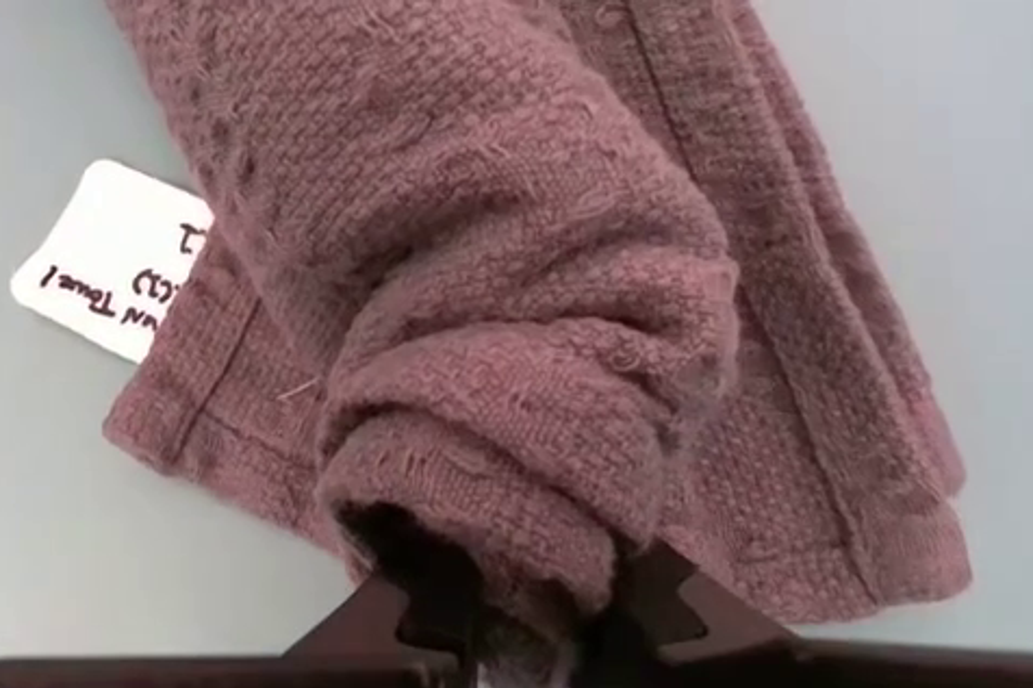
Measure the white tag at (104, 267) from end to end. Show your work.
Real size ~ 3.9 cm
Edge pixels: (73, 328), (151, 178)
Size in the image = sqrt((151 - 73)**2 + (328 - 178)**2) = 169 px
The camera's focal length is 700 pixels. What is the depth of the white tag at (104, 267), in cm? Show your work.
Distance from the camera = focal length * real size / size in the image = 700 * 3.9 / 169 = 16.2 cm
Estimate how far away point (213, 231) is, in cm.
15.7
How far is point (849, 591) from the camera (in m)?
0.14
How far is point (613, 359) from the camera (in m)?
0.09
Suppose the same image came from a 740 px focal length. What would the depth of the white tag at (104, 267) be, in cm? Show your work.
Distance from the camera = focal length * real size / size in the image = 740 * 3.9 / 169 = 17.1 cm
